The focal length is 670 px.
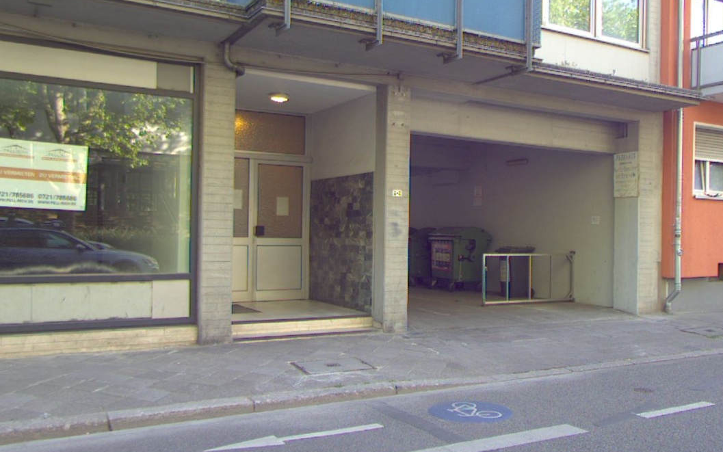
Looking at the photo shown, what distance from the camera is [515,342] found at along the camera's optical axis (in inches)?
348

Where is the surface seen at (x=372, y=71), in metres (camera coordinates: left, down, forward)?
(-0.15, -2.06, 9.33)

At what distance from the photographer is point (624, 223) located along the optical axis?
478 inches

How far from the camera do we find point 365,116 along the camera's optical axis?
9830mm

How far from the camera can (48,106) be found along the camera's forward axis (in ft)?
30.8

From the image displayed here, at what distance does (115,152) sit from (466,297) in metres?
7.39

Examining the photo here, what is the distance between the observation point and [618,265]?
40.2 feet

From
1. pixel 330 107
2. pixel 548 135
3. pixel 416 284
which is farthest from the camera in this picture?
pixel 416 284

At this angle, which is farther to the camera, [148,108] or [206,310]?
[148,108]

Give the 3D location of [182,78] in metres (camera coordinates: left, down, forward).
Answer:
(2.15, -1.70, 8.18)

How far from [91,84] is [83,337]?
108 inches

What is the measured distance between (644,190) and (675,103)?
1.58 meters

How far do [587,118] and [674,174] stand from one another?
1816mm

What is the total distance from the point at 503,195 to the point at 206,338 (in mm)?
8977

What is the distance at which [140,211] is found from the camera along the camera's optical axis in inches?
434

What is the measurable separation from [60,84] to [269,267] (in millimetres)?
4542

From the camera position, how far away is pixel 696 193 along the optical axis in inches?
493

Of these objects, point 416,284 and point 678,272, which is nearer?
point 678,272

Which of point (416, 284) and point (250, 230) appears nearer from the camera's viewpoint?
point (250, 230)

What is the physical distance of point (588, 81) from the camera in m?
10.1

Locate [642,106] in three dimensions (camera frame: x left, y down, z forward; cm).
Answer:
(-509, -208, 1204)

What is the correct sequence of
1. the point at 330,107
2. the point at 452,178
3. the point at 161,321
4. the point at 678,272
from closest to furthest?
the point at 161,321 → the point at 330,107 → the point at 678,272 → the point at 452,178

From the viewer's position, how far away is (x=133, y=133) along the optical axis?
1180 centimetres
